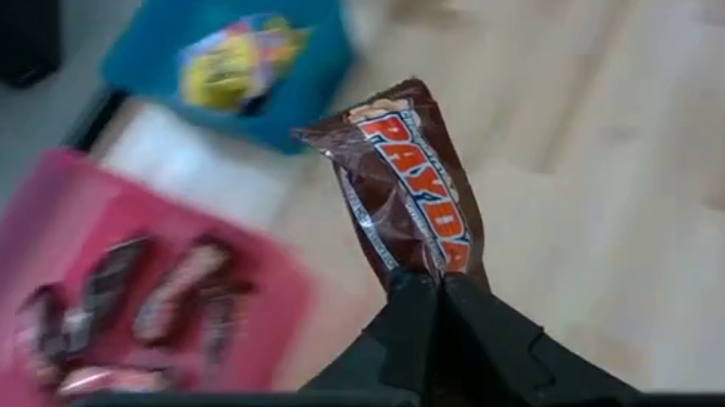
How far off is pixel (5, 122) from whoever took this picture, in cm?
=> ~214.5 cm
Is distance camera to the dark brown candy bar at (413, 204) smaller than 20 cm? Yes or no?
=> yes
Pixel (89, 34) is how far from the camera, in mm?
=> ~2157 mm
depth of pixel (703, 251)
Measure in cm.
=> ~25.0 cm
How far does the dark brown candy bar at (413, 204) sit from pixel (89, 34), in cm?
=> ~247.7 cm
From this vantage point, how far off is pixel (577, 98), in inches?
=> ~12.3 in
